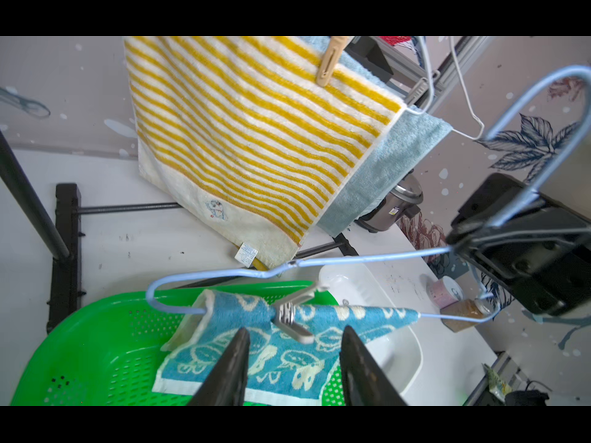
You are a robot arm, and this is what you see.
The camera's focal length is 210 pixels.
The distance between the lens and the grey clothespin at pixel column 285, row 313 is 16.2 centimetres.
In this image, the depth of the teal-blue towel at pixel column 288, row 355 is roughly 22.8 centimetres.
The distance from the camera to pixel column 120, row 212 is 41.1 centimetres.
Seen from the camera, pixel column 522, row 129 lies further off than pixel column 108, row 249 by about 21.4 centimetres.
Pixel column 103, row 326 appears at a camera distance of 24.4 centimetres.
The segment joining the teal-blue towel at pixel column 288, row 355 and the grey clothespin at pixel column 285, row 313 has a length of 9.8 centimetres.
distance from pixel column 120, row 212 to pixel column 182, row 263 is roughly 15.9 centimetres
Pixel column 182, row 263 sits 40.0 centimetres from the camera.
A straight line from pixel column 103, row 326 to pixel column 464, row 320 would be 77.3 centimetres long.
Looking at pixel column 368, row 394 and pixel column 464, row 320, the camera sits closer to pixel column 368, row 394.
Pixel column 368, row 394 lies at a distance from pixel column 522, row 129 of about 84.7 centimetres.
